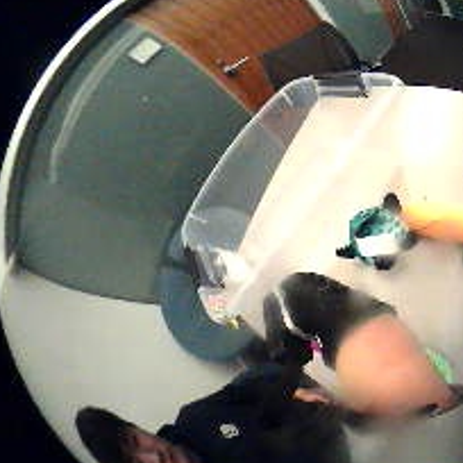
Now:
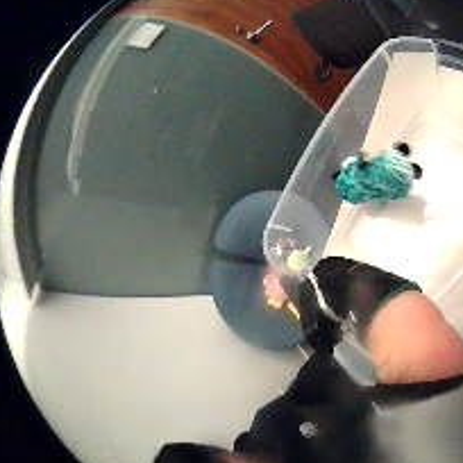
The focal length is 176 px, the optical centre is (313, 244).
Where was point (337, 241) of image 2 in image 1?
[250, 238]
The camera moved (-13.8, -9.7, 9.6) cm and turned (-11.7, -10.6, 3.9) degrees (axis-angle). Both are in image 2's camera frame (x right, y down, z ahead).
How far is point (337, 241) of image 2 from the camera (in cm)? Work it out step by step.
Same point in image 1: (250, 238)
Lens distortion: small
With the camera's turn undone = (250, 238) rotated by (11.7, 10.6, -3.9) degrees = (282, 206)
Shift in x = 282 - 337 = -55 px
Pixels from centre = 282 - 313 = -31 px
Depth = (focal length * move right - pixels from centre * move ahead) / shift = (176 * (-13.8) - (-31) * 9.6) / (-55) = (-2428.8 - (-297.6)) / (-55) = -2131.2 / (-55) = 38.7 cm
